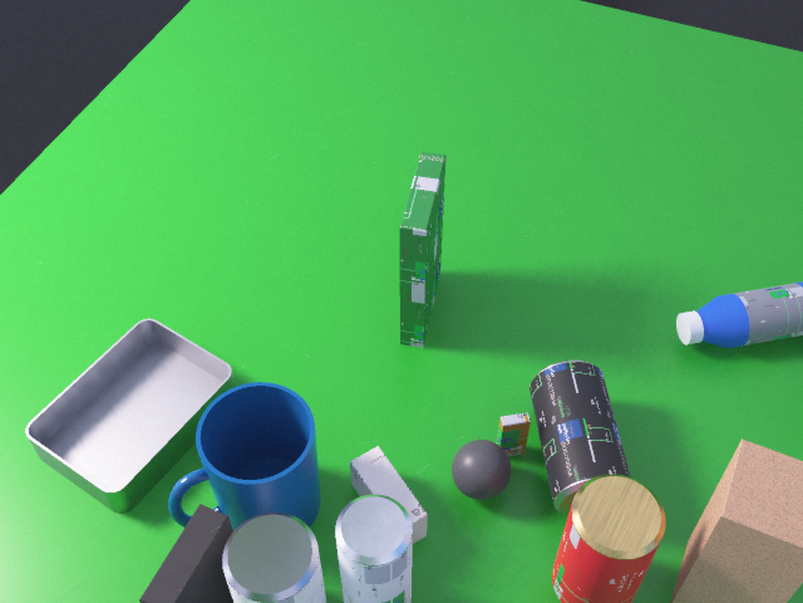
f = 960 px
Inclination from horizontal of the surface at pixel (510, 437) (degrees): 90
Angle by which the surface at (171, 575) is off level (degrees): 0
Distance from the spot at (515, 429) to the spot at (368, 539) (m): 0.20
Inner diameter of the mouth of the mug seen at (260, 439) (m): 0.08
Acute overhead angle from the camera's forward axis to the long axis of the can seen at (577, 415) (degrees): 5
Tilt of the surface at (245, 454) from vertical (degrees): 2
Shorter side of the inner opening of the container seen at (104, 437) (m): 0.11
